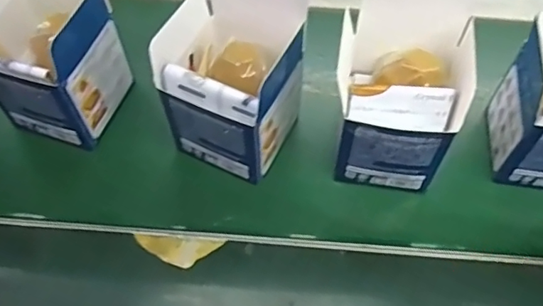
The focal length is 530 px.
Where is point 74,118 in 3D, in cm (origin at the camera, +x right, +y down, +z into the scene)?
(-15.7, -2.8, 43.1)

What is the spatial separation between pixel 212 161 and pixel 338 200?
139mm

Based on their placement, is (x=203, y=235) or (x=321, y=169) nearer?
(x=203, y=235)

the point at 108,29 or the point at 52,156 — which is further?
the point at 52,156

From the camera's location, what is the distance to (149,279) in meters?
0.419

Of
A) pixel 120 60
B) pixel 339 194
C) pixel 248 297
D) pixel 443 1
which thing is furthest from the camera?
pixel 339 194

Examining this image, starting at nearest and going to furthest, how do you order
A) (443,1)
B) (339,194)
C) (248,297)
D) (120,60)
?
1. (443,1)
2. (248,297)
3. (120,60)
4. (339,194)

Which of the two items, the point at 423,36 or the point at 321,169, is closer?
the point at 423,36

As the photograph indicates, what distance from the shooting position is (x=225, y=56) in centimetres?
41.4

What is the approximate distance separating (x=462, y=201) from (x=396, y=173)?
11.4cm

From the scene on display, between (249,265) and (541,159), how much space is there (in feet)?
0.794

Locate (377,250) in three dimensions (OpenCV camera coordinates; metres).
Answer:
(0.084, 0.077, 0.423)

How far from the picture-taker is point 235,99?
378 millimetres

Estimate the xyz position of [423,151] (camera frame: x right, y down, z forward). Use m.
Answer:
(0.114, -0.001, 0.393)

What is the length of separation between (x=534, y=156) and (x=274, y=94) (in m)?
0.210

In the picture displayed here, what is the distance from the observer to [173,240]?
1.394 feet

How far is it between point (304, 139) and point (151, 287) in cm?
19.0

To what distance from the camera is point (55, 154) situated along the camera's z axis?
54.4 cm

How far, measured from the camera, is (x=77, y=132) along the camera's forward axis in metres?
0.449

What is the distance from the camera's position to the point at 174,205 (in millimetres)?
593

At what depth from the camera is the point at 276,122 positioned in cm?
41.9

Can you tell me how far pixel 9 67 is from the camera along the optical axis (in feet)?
1.277

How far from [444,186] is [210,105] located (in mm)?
249
